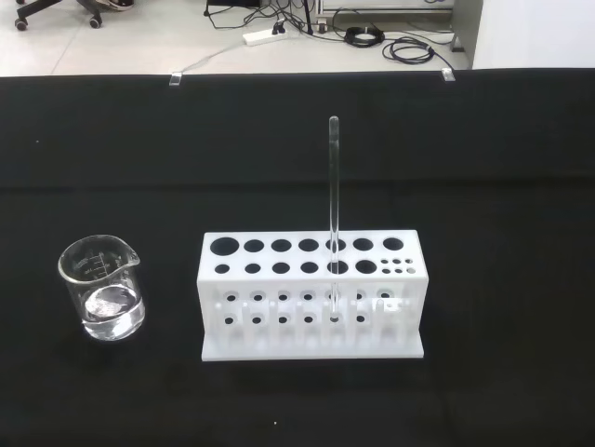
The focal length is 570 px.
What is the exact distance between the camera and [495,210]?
77.0cm

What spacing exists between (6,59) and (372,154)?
2.47 m

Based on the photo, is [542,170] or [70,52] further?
[70,52]

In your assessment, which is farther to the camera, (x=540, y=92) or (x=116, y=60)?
(x=116, y=60)

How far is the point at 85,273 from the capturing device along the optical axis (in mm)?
599

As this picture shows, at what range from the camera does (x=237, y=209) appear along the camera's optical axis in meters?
0.77

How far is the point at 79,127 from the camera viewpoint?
92.7cm

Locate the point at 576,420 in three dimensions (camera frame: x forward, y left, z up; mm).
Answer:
(539, -260, -185)

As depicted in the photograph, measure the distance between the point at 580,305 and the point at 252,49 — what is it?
239.9 centimetres

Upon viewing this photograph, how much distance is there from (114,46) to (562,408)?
2740 millimetres

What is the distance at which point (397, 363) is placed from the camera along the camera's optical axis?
58.7 cm

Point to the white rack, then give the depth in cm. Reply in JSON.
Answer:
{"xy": [311, 296], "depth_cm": 56.8}

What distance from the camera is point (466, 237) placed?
72.9cm

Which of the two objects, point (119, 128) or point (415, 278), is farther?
point (119, 128)

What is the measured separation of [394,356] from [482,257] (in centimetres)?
19.4

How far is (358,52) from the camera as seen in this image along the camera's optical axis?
2761mm

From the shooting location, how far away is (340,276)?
1.828 feet

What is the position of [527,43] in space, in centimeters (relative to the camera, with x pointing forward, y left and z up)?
(164.7, -65.3, 51.9)
